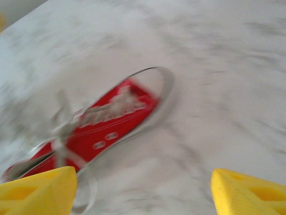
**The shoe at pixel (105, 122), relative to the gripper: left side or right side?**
Left.

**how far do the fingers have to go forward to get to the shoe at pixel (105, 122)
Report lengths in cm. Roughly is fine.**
About 13 centimeters.

